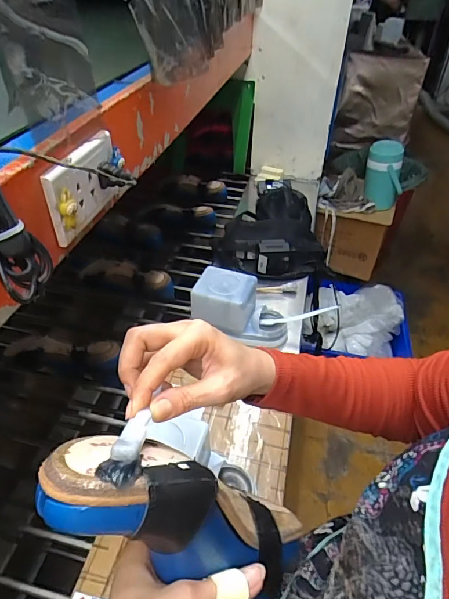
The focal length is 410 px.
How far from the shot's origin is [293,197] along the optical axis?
1215mm

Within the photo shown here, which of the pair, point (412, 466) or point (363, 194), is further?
point (363, 194)

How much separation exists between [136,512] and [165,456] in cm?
4.9

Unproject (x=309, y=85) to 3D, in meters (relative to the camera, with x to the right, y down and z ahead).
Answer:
(0.280, -0.703, 1.338)

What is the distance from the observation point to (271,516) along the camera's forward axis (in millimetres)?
323

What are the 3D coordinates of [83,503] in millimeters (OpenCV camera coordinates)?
(-69, 100, 199)

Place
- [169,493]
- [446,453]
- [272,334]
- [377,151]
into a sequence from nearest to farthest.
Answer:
[169,493] → [446,453] → [272,334] → [377,151]

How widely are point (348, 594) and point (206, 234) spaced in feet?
3.60

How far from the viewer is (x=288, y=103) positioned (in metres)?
1.34

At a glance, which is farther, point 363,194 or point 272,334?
point 363,194

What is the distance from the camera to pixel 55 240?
0.38m

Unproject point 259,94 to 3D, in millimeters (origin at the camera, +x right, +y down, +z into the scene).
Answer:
(112, -655, 1303)

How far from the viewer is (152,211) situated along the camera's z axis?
1194mm

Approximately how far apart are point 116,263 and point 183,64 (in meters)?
0.67

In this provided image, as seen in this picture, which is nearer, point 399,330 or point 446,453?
point 446,453

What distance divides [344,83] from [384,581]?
2.67m

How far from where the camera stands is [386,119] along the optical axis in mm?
2313

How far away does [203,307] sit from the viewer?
2.599ft

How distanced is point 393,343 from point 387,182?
604 mm

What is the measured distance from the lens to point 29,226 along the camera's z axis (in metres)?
0.37

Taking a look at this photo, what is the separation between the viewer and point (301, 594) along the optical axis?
0.33m

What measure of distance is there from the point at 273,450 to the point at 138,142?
49.2 cm

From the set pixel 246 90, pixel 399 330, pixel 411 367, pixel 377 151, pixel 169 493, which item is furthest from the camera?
pixel 399 330
